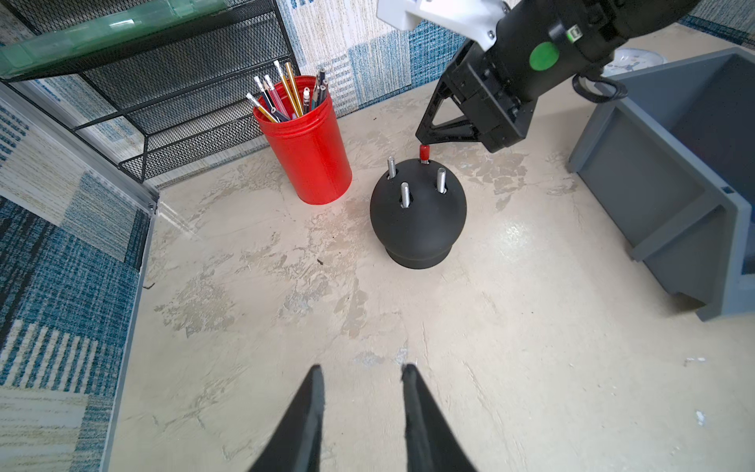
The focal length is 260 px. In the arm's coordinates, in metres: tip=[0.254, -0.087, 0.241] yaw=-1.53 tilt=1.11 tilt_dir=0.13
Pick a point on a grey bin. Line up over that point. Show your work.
Grey bin: at (662, 158)
Spot straight below the gripper: (405, 416)
Error right in the picture ~ 0.281 m
Error up in the picture ~ 0.193 m
Picture right, in the arm's axes = (cos(yaw), sin(yaw)) = (cos(-1.53), sin(-1.53)) = (0.041, -0.999)
Picture up, in the arm's axes = (-sin(yaw), cos(yaw)) = (0.999, 0.041)
Move = error right * picture right + error up * picture up = 0.281 * (0.041, -0.999) + 0.193 * (0.999, 0.041) = (0.204, -0.273) m
New position = tip + move = (0.254, -0.087) + (0.204, -0.273) = (0.458, -0.360) m
Distance to move = sqrt(0.204**2 + (-0.273)**2) = 0.341 m
Lined up before moving (within 0.02 m)? 0.341 >= 0.02, so no
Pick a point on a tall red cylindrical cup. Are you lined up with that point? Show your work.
Tall red cylindrical cup: at (305, 140)
Spot straight below the gripper: (405, 416)
Error right in the picture ~ -0.097 m
Error up in the picture ~ 0.280 m
Picture right, in the arm's axes = (cos(yaw), sin(yaw)) = (cos(-1.53), sin(-1.53)) = (0.041, -0.999)
Picture up, in the arm's axes = (-sin(yaw), cos(yaw)) = (0.999, 0.041)
Move = error right * picture right + error up * picture up = -0.097 * (0.041, -0.999) + 0.280 * (0.999, 0.041) = (0.276, 0.108) m
New position = tip + move = (0.254, -0.087) + (0.276, 0.108) = (0.530, 0.021) m
Distance to move = sqrt(0.276**2 + 0.108**2) = 0.296 m
Lined up (within 0.02 m)? 0.296 >= 0.02, so no
